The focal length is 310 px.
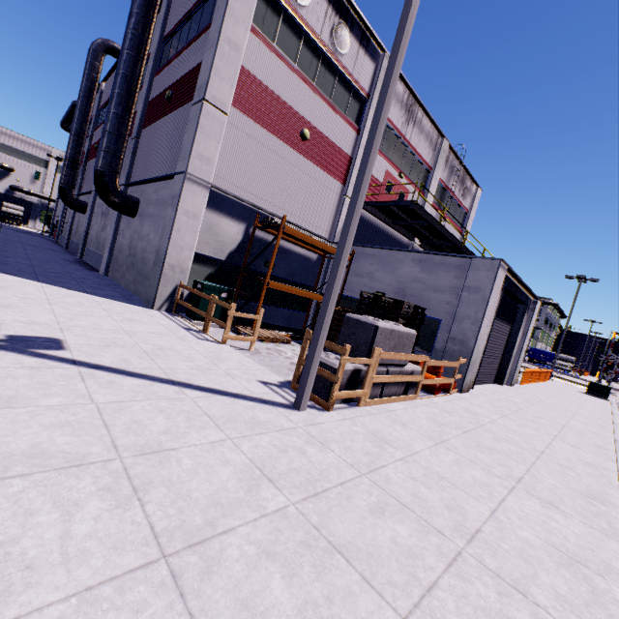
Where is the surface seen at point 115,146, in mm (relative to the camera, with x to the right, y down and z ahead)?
(-8385, -7047, 13383)

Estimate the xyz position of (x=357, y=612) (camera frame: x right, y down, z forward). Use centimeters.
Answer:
(34, 214, 218)

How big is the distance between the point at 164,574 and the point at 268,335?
973 centimetres

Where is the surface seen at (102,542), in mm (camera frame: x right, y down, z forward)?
(-1464, 1641, 2184)

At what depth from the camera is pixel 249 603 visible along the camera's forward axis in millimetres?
2047

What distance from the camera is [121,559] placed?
2.10m

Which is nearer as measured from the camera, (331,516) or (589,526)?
(331,516)

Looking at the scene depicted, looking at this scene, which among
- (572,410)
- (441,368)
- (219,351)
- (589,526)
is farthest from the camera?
(572,410)

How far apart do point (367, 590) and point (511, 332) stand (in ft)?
56.1

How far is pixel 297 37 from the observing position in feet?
41.6

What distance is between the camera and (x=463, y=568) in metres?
2.86

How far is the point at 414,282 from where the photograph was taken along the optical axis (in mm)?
13062

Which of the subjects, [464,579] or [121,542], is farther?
[464,579]

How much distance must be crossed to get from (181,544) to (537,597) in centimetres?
313

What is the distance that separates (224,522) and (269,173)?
12.9 m

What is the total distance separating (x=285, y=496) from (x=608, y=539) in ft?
14.4

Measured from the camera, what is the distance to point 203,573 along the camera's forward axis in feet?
7.09

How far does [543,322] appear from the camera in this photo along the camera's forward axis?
70.2m

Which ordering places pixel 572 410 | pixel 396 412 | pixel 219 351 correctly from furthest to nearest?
pixel 572 410, pixel 219 351, pixel 396 412

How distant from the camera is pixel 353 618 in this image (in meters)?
2.13

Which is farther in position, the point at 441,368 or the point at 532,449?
the point at 441,368

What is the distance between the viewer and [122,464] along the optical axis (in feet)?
9.81

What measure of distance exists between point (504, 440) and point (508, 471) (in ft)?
6.38
